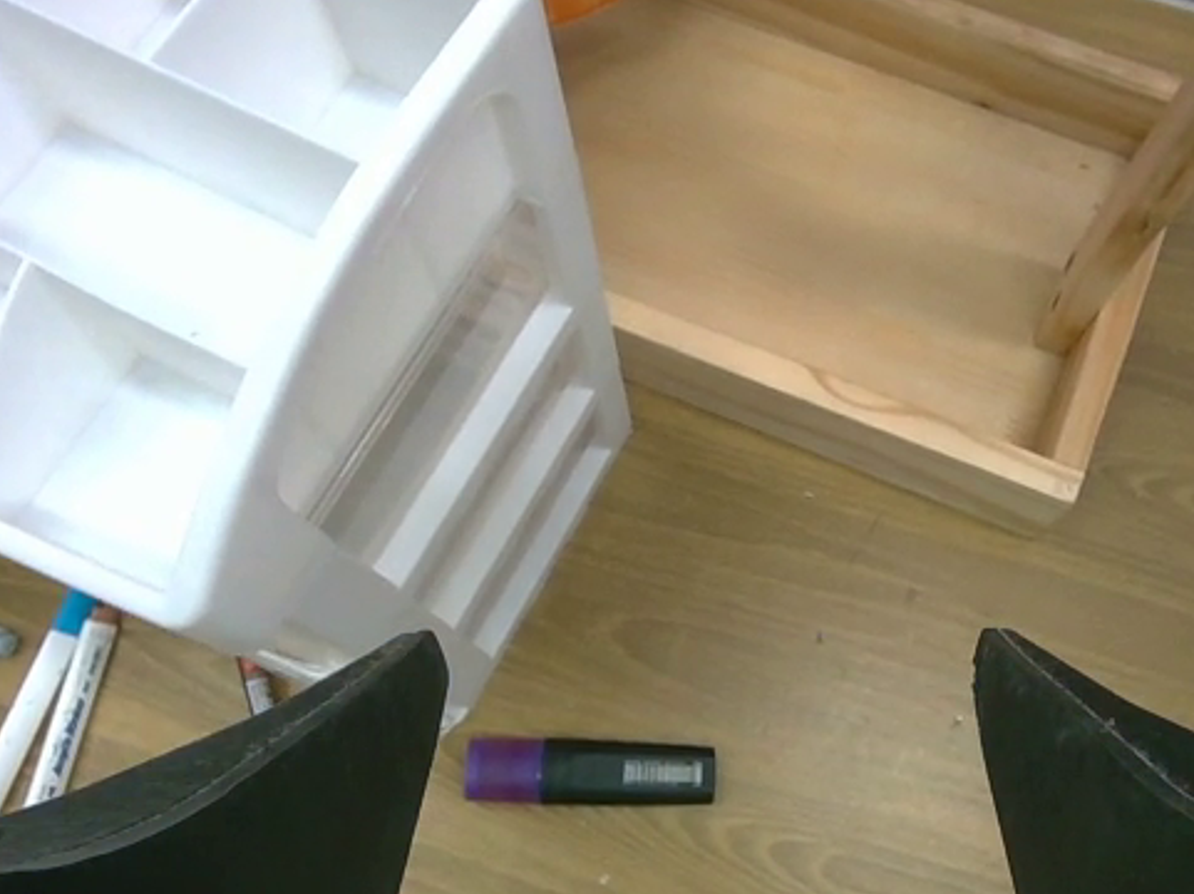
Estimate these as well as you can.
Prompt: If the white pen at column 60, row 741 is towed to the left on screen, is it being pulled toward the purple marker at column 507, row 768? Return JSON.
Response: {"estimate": "no"}

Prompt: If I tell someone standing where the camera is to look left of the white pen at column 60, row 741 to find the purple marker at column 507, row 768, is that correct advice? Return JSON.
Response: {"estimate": "no"}

